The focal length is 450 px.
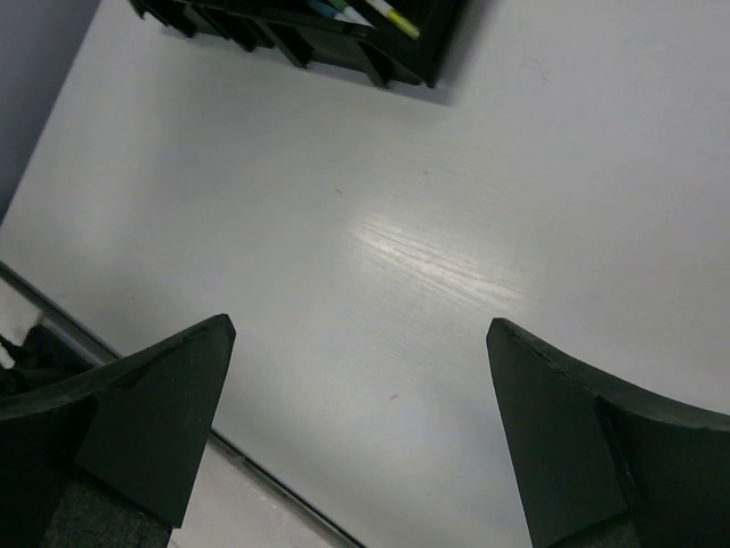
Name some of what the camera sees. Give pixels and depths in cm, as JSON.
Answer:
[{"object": "yellow-green stick", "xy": [399, 21], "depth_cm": 38.1}]

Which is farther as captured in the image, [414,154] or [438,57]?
[414,154]

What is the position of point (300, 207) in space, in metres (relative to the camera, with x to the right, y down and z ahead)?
(-0.067, -0.057, 0.400)

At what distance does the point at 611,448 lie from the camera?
7.1 cm

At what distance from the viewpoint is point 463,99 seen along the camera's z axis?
35.9 centimetres

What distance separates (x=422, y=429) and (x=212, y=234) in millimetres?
266

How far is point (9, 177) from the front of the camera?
0.583 meters

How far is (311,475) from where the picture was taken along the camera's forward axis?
35.8cm

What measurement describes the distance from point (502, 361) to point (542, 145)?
0.247 metres

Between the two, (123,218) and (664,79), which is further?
(123,218)

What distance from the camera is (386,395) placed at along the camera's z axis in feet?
1.132

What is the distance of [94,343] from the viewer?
468 mm

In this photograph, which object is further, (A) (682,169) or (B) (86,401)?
(A) (682,169)

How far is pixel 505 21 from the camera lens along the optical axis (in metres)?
0.356

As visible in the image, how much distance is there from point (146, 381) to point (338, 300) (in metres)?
0.276

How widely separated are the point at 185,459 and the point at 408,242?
26.3 cm

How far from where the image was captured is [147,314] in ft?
1.471

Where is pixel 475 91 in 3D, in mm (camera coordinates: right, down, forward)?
(80, -143, 356)
